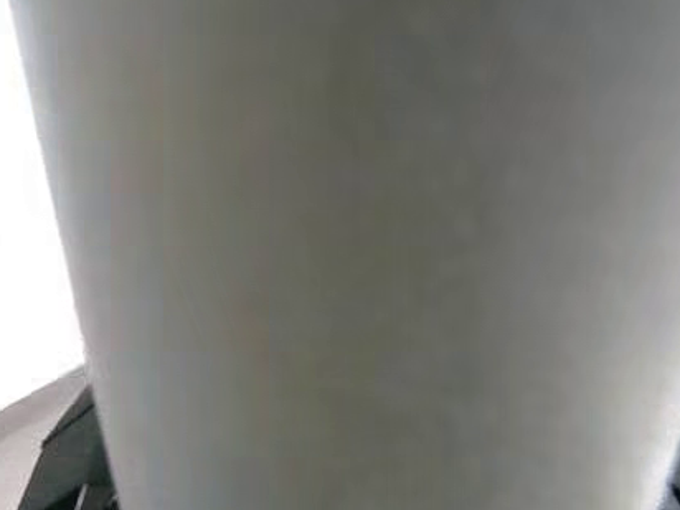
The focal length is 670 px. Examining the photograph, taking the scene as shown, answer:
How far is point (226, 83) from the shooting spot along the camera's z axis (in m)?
0.042

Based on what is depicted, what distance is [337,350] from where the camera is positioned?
50mm

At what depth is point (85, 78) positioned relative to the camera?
0.044 m

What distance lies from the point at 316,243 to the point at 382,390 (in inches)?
0.52

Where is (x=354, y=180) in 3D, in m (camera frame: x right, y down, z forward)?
(0.001, -0.005, 0.045)

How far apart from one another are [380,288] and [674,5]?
0.086 feet

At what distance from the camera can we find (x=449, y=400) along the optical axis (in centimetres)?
5.3

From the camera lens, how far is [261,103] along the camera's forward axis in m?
0.043

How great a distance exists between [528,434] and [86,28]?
0.045m

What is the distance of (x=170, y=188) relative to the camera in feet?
0.150

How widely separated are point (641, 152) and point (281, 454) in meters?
0.035

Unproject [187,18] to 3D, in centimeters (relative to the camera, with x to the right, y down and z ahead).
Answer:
(-1.0, -1.5, 4.1)

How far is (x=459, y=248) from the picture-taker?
0.156 feet

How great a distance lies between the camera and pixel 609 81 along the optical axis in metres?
0.045

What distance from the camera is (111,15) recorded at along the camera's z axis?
0.137 ft

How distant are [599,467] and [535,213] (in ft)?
0.081

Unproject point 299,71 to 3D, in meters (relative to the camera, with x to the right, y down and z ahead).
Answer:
(-0.003, -0.012, 0.042)
